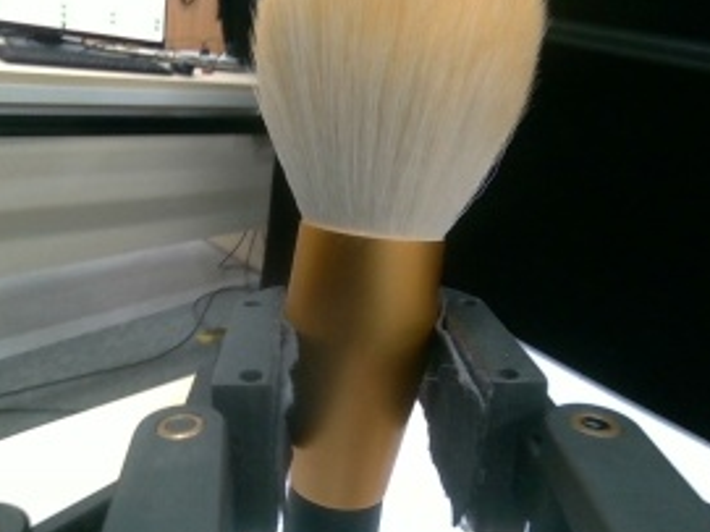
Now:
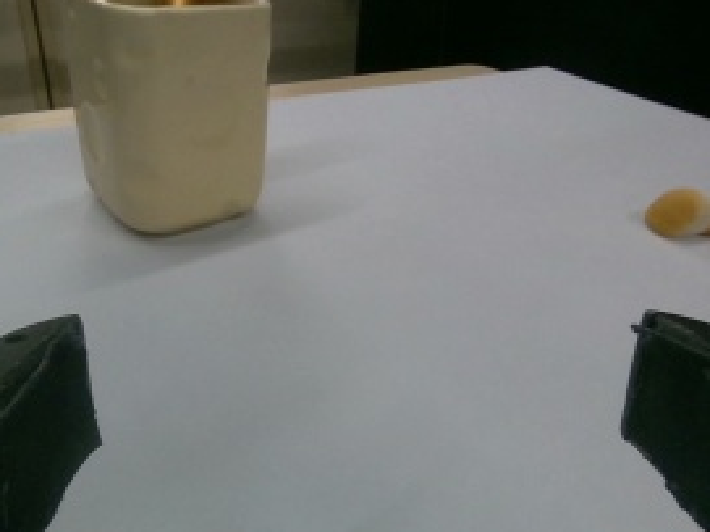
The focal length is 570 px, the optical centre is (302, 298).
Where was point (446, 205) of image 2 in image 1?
out of view
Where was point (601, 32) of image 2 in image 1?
[503, 229]
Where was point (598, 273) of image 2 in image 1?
out of view
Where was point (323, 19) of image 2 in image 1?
[231, 167]
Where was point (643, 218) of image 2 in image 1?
out of view
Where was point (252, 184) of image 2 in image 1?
out of view
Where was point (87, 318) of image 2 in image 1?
out of view
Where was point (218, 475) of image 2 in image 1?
out of view
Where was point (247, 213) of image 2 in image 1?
out of view
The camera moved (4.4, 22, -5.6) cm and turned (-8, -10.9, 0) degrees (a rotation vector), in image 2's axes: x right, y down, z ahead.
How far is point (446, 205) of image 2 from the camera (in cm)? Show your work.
Same point in image 1: out of view, so can't triangulate
Estimated depth ≈ 35.6 cm
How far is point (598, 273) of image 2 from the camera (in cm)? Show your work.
Same point in image 1: out of view, so can't triangulate
Estimated depth ≈ 30.5 cm
